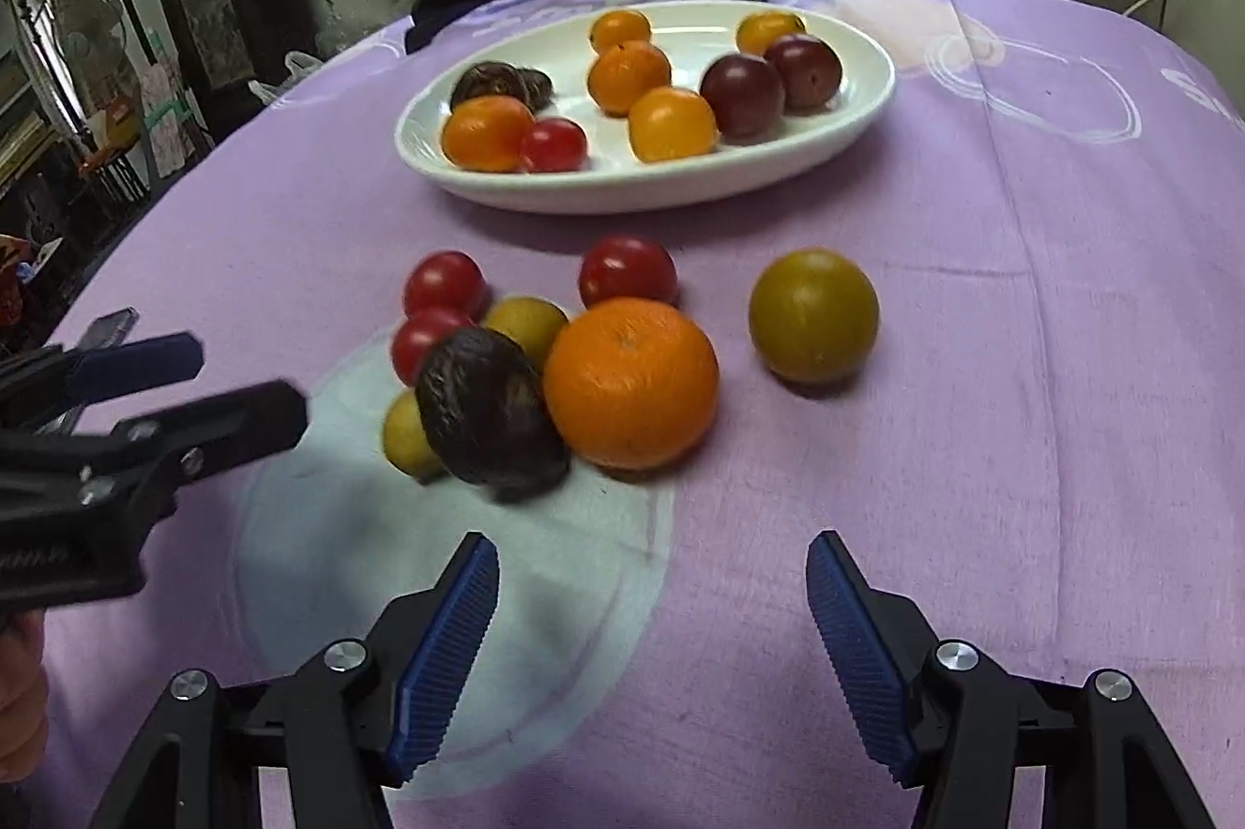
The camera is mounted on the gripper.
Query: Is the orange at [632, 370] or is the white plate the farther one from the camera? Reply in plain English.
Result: That's the white plate.
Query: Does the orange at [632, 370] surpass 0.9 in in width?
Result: yes
